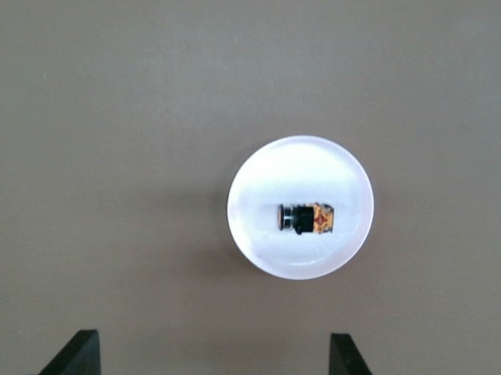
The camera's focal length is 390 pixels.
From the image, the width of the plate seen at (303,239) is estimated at 7.3 in.
